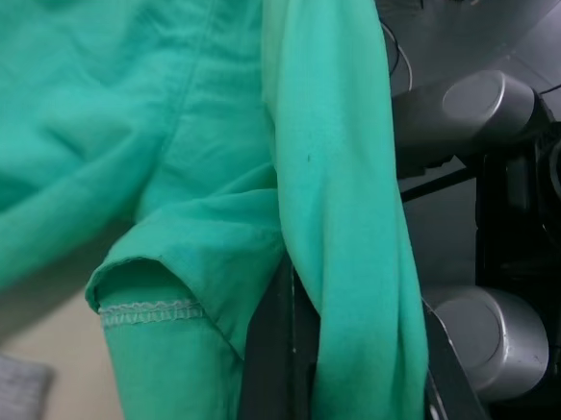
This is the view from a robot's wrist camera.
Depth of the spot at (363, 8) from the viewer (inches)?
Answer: 3.4 inches
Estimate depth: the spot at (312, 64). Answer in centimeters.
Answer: 8.2 centimeters
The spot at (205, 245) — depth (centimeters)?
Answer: 8.5 centimeters
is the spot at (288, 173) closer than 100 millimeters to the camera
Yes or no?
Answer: yes
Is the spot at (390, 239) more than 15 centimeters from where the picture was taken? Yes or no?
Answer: no
